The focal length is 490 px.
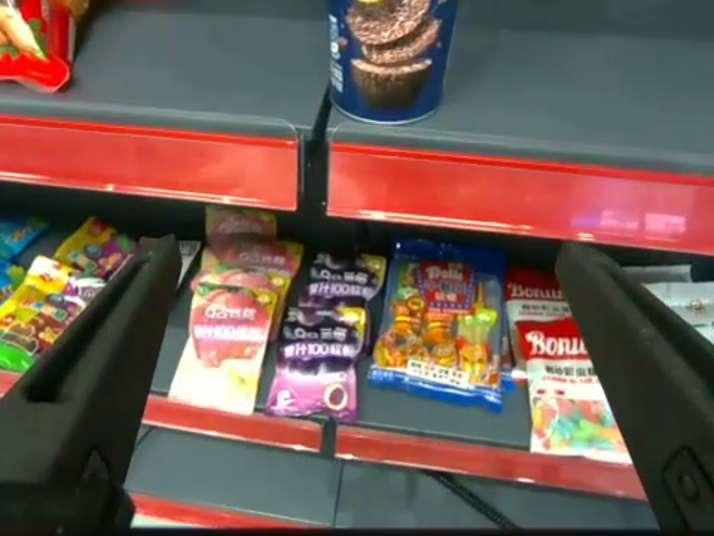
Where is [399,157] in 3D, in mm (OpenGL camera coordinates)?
(23, 59, -265)

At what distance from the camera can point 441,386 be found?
0.583 m

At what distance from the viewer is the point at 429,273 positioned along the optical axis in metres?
0.681

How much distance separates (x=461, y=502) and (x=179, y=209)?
2.368 feet

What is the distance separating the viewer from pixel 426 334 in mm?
622

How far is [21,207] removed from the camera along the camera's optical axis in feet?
2.591

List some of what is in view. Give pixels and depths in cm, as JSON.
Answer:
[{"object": "blue can", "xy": [391, 55], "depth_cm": 24.6}]

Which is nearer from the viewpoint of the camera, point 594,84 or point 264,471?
point 594,84

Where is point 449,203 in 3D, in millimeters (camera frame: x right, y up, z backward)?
(51, 35, -270)

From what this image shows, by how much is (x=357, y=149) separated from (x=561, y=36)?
19.1 centimetres

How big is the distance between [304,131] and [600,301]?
0.207 metres

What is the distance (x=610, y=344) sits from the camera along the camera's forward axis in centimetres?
10.4

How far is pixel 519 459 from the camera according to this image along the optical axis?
0.570 metres

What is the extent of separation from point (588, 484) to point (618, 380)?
1.866 ft

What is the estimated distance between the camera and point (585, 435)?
568mm

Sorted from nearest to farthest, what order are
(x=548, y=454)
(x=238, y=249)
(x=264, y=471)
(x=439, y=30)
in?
(x=439, y=30), (x=548, y=454), (x=238, y=249), (x=264, y=471)

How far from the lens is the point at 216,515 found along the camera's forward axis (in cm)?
86.5

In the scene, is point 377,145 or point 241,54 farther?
point 241,54
